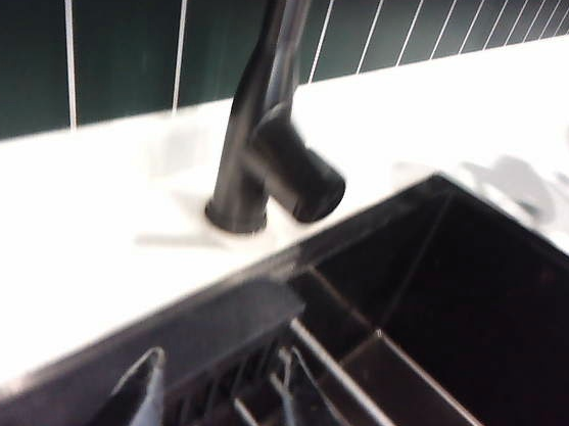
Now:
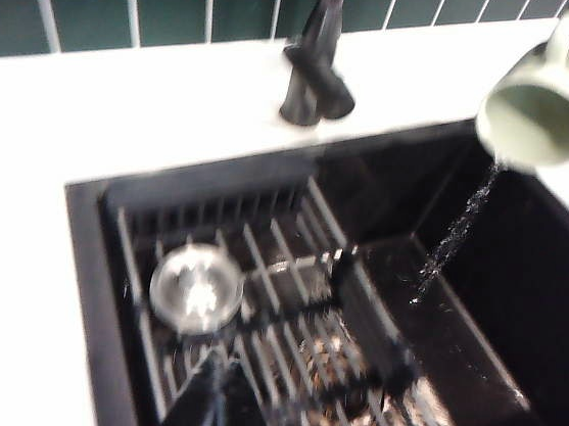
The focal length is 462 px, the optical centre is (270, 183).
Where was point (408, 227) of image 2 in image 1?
[372, 325]
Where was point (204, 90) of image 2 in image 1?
[74, 205]
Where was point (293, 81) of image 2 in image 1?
[229, 166]
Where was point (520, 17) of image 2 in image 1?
[432, 57]
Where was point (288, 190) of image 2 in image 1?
[261, 352]
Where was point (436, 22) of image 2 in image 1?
[360, 70]
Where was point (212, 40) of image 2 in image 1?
[80, 122]
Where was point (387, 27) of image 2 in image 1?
[313, 80]
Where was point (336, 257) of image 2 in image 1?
out of view
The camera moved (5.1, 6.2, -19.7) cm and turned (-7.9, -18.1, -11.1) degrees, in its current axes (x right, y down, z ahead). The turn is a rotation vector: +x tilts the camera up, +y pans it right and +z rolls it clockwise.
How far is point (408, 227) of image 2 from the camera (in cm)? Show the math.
Same point in image 1: (372, 325)
Lens distortion: small
Corrected for the turn = (372, 325) rotated by (7.9, 18.1, 11.1) degrees = (507, 303)
Parallax in x = 507 − 408 = 99 px
Pixels from centre = 507 − 270 = 237 px
Depth = (focal length × move right − pixels from centre × move ahead) ÷ parallax = (462 × 5.1 − 237 × (-19.7)) ÷ 99 = (2356.2 − (-4668.9)) ÷ 99 = 7025.1 ÷ 99 = 71.0 cm
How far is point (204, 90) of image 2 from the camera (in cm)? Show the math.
Same point in image 1: (74, 205)
Lens distortion: small
Corrected for the turn = (74, 205) rotated by (7.9, 18.1, 11.1) degrees = (235, 120)
Parallax in x = 235 − 204 = 31 px
Pixels from centre = 235 − 270 = -35 px
Depth = (focal length × move right − pixels from centre × move ahead) ÷ parallax = (462 × 5.1 − (-35) × (-19.7)) ÷ 31 = (2356.2 − 689.5) ÷ 31 = 1666.7 ÷ 31 = 53.8 cm
